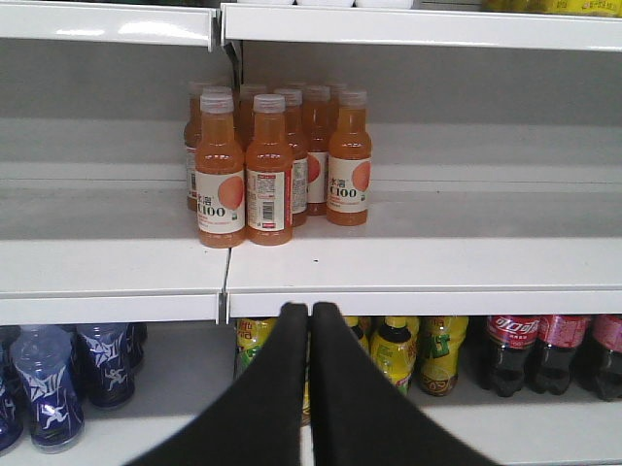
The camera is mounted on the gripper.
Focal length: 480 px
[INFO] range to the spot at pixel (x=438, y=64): 79.9 cm
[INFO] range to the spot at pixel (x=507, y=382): 79.6 cm
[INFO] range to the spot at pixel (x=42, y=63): 75.1 cm
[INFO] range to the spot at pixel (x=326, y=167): 72.6 cm
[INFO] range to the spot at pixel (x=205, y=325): 94.9 cm
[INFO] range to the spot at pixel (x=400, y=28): 44.0 cm
